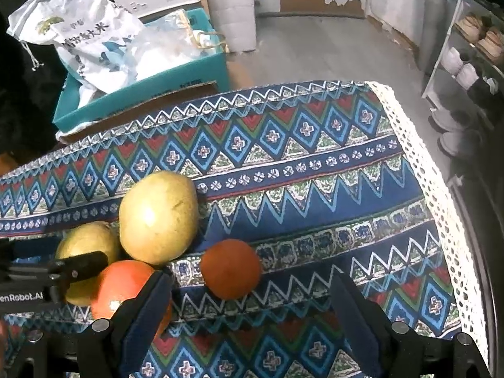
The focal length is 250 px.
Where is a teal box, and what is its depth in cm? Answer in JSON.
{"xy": [139, 92], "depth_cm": 36.6}
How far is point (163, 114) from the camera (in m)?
0.258
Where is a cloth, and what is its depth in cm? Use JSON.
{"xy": [301, 193], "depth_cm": 22.6}
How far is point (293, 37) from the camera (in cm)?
100.8
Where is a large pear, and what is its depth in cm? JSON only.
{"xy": [158, 217], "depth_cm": 17.1}
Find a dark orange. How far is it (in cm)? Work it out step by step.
Position in the image: (231, 269)
Edges: (216, 242), (246, 295)
Apparent size = sqrt((246 - 216)^2 + (295 - 242)^2) = 61 px
Actual size: about 4.4 cm
Distance from the camera = focal length * actual size / apparent size = 250 * 4.4 / 61 = 18.0 cm
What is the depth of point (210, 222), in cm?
22.8
